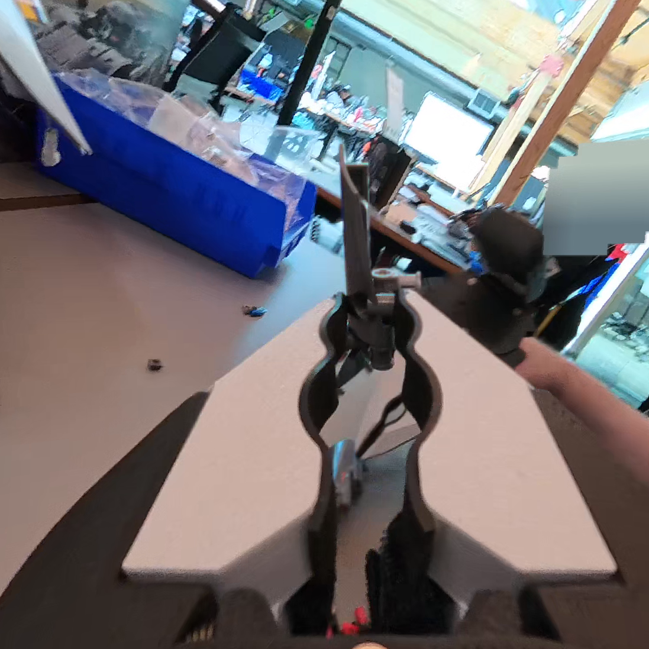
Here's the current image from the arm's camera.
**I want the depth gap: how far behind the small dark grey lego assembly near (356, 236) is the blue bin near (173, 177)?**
About 41.2 cm

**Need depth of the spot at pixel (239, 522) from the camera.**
About 6.9 cm

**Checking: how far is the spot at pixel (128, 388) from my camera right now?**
About 32.8 cm

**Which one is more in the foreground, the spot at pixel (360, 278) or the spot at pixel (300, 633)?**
The spot at pixel (360, 278)

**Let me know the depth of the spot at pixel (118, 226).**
About 54.1 cm

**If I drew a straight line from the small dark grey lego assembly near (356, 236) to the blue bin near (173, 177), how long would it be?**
About 46.4 cm

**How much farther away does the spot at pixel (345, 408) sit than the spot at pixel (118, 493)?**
About 34.8 cm

